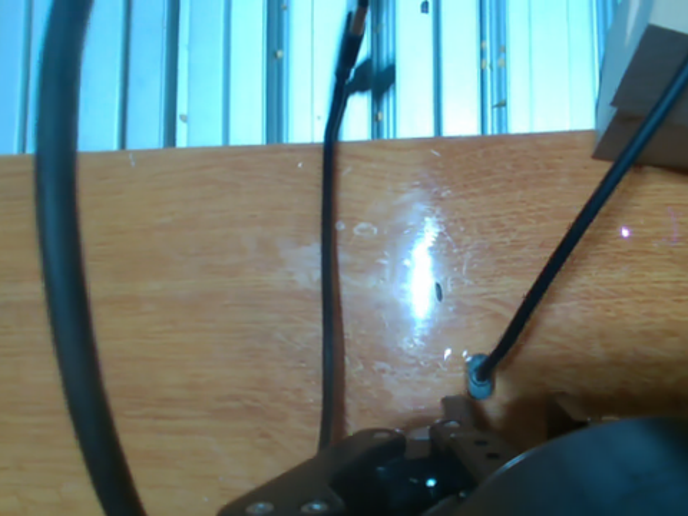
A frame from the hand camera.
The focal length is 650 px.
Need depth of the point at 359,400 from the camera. 0.256 m
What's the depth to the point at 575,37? 0.258 m
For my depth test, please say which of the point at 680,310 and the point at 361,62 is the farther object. the point at 361,62
